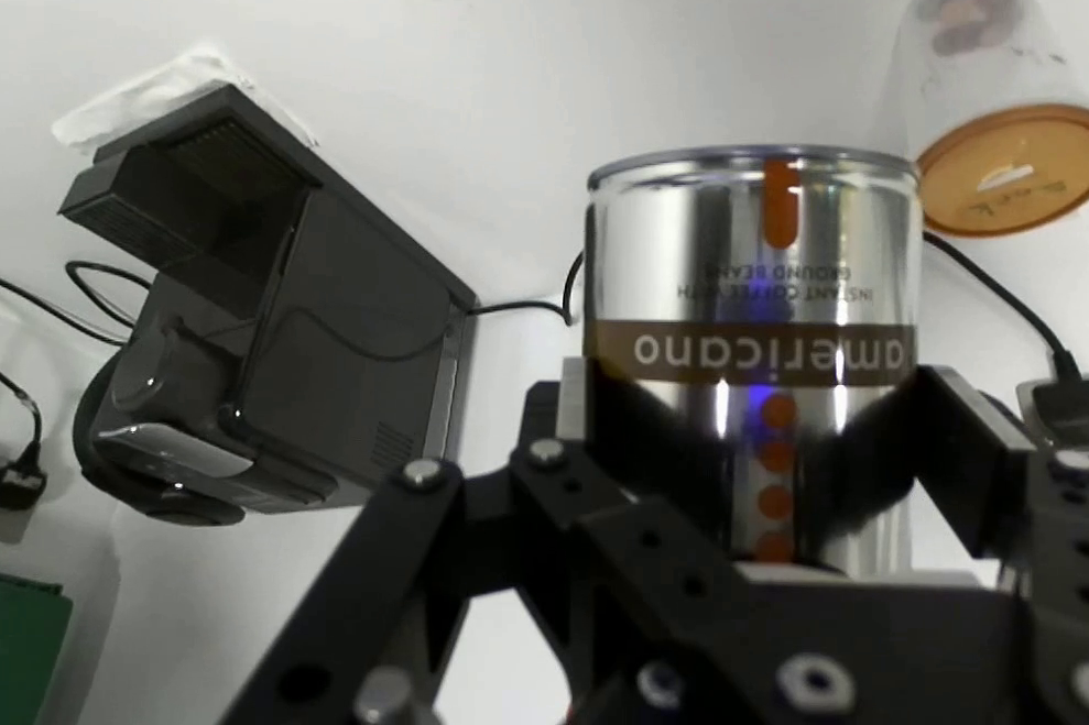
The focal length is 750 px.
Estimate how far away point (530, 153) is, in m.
0.604
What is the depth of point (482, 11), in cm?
49.1
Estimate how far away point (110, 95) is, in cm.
57.9
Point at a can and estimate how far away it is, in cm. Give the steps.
Position in the image: (753, 242)
Edge pixels: (584, 350), (915, 363)
Span in pixels = √((915 − 584)² + (363 − 350)²) = 331 px
True span ≈ 6.7 cm
Distance = focal length × true span ÷ span in pixels = 750 × 6.7 ÷ 331 = 15.2 cm
